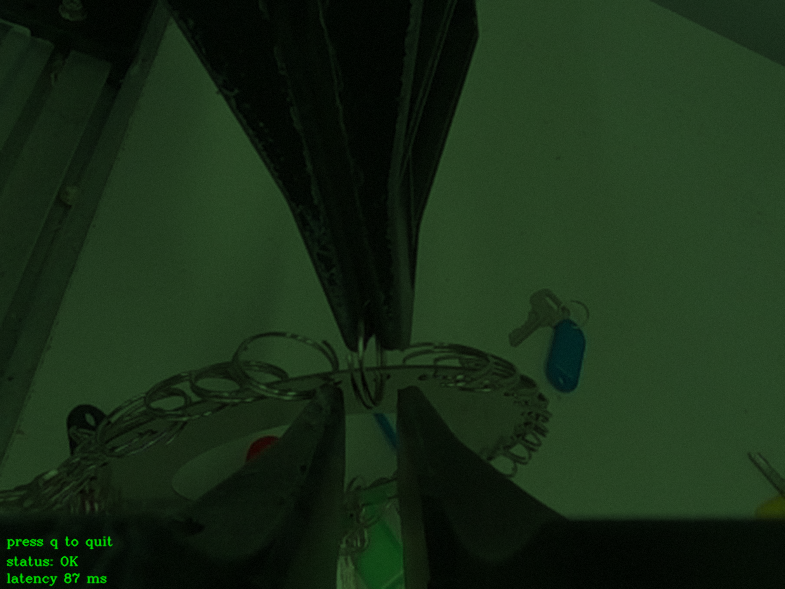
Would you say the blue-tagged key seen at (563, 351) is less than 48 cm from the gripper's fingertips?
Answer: Yes
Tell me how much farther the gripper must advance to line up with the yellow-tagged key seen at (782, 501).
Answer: 8.8 cm
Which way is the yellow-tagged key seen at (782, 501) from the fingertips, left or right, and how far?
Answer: Right 24.0 cm
